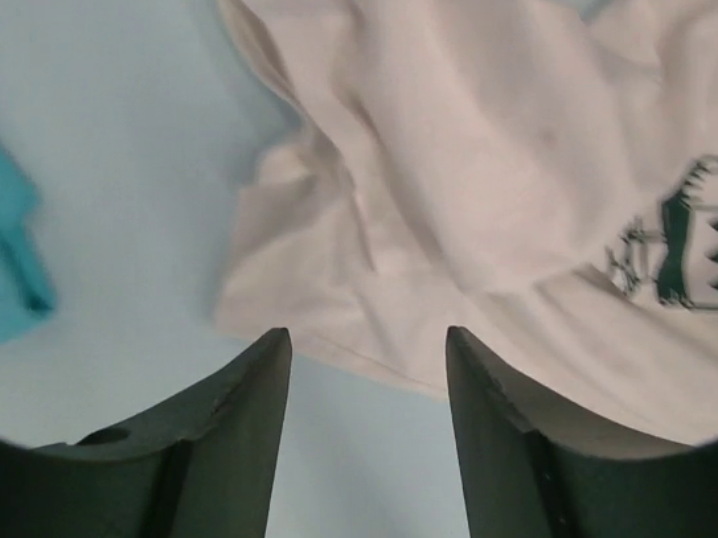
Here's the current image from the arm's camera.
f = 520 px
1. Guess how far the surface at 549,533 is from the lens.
6.2 cm
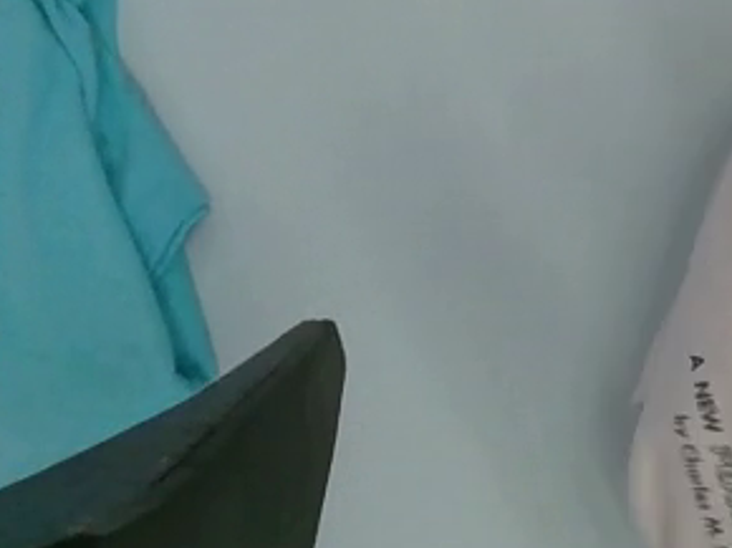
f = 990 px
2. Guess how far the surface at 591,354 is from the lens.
34.4 cm
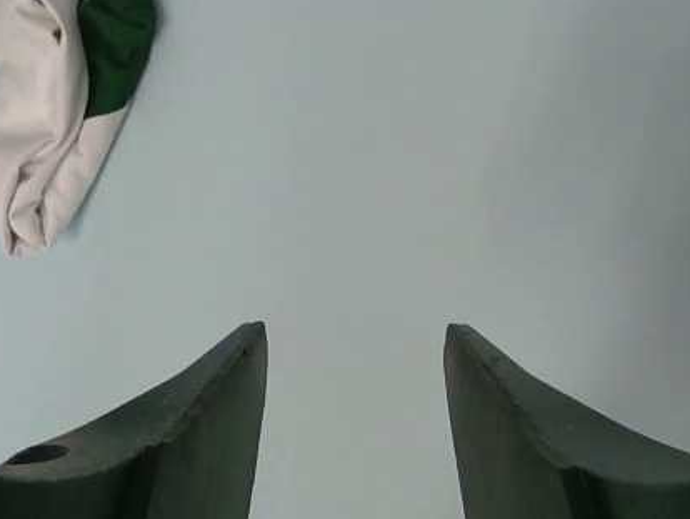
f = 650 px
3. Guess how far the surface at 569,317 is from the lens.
26.9 cm
